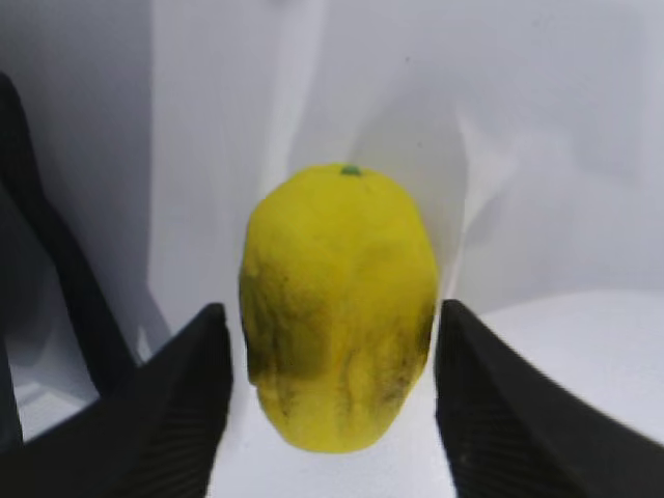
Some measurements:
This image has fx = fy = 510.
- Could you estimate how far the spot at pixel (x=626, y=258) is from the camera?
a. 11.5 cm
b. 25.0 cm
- a. 11.5 cm
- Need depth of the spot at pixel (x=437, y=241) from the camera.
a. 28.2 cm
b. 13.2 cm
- b. 13.2 cm
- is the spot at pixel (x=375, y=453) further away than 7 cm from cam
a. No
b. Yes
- b. Yes
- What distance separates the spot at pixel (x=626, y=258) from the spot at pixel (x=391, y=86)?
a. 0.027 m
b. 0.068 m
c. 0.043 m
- b. 0.068 m
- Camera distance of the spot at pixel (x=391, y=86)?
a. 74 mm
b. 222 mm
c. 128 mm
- c. 128 mm
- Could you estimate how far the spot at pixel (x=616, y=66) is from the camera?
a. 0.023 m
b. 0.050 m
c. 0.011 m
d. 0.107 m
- d. 0.107 m
